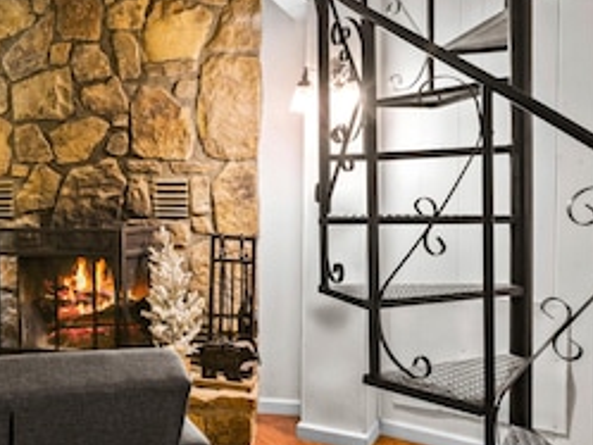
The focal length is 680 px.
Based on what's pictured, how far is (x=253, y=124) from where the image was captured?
4005 millimetres

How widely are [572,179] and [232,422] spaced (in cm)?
188

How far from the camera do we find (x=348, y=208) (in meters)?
3.57

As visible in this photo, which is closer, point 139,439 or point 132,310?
point 139,439

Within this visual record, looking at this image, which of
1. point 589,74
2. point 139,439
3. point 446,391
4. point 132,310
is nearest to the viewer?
point 139,439

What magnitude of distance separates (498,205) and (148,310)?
6.40ft

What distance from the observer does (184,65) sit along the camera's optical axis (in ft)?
13.4

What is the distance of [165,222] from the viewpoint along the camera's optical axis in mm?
4093

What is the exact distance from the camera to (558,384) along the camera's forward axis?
3.25 metres

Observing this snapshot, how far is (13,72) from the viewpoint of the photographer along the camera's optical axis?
4166 mm

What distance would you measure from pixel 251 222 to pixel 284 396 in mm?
1017

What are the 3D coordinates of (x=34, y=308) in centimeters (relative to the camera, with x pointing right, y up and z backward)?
(-168, -55, -414)

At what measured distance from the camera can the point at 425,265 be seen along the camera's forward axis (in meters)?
3.57

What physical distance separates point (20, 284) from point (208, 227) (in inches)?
49.7

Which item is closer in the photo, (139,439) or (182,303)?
(139,439)

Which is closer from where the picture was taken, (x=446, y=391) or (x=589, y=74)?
(x=446, y=391)

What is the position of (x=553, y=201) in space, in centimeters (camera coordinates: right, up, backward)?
(110, 10, -325)

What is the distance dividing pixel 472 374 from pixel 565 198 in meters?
1.33

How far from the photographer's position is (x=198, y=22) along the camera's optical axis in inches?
160

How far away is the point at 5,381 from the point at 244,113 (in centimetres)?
274

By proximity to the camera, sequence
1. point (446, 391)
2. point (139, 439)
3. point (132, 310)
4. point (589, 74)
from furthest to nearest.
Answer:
point (132, 310), point (589, 74), point (446, 391), point (139, 439)

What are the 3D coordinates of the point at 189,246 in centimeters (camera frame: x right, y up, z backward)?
(-67, -14, -408)

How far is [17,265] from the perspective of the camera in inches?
161
